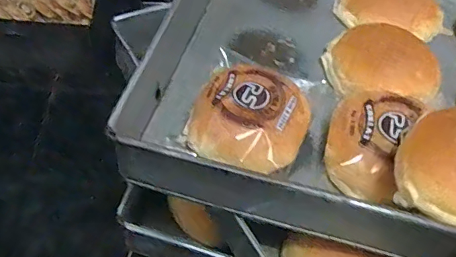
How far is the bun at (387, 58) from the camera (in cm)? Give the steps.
Edge pixels: (320, 57), (440, 69)
Real size ≈ 11.4 cm
Apparent size = √((440 − 320)² + (69 − 57)²) = 121 px
Focal length ≈ 450 px
Depth = focal length × real size / apparent size = 450 × 11.4 / 121 = 42.4 cm
